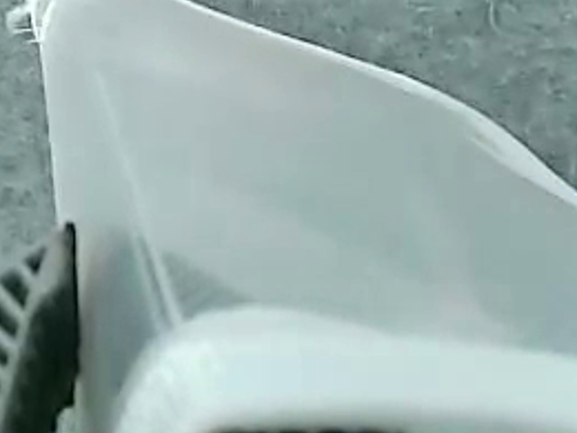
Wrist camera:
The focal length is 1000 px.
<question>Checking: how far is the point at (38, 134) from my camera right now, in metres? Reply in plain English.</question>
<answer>0.307 metres from the camera.</answer>
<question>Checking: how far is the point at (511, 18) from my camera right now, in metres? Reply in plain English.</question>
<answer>0.367 metres from the camera.</answer>
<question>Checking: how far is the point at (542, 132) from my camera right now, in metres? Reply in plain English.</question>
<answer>0.356 metres from the camera.</answer>
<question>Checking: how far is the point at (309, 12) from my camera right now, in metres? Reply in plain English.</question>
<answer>0.350 metres from the camera.</answer>
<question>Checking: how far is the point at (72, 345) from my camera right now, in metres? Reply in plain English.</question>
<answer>0.130 metres from the camera.</answer>
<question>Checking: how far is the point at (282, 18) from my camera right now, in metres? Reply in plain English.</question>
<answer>0.347 metres from the camera.</answer>
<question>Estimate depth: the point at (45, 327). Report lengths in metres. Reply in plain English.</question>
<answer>Roughly 0.116 metres.</answer>
